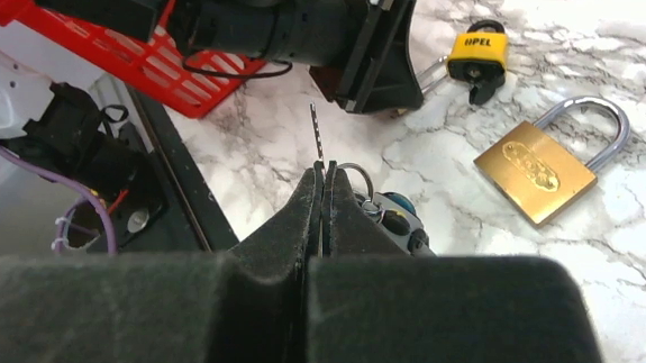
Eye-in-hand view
Sorting by position in the frame with the highest in the image listed first, which of the yellow OPEL padlock at 475,62 or the brass padlock at 536,172 comes first?
[A] the yellow OPEL padlock
[B] the brass padlock
A
If you pull the yellow OPEL padlock at 475,62 toward the centre of the photo, on which side of it are you, right or left?
[A] right
[B] left
B
